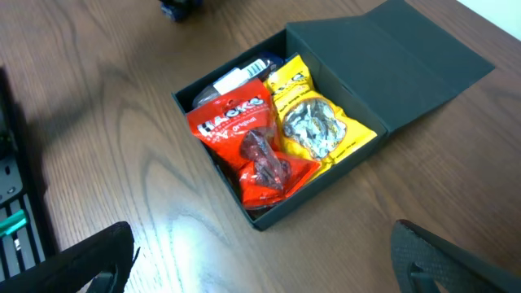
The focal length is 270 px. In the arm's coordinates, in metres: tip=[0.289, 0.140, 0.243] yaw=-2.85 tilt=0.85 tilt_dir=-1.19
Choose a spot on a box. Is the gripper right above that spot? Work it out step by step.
Box: at (391, 66)
Going straight down, the gripper lands at: (279, 255)
Error right in the picture ≈ 0.167 m
Error up in the picture ≈ 0.248 m
Picture right, in the arm's axes = (cos(yaw), sin(yaw)) = (cos(-2.85), sin(-2.85)) = (-0.958, -0.287)
Picture up, in the arm's axes = (-sin(yaw), cos(yaw)) = (0.287, -0.958)
Move = error right × picture right + error up × picture up = 0.167 × (-0.958, -0.287) + 0.248 × (0.287, -0.958) = (-0.089, -0.286) m
Goal = tip + move = (0.289, 0.140) + (-0.089, -0.286) = (0.200, -0.146) m
Distance to move = √((-0.089)² + (-0.286)²) = 0.300 m
Lined up (within 0.02 m)? 0.300 ≥ 0.02, so no
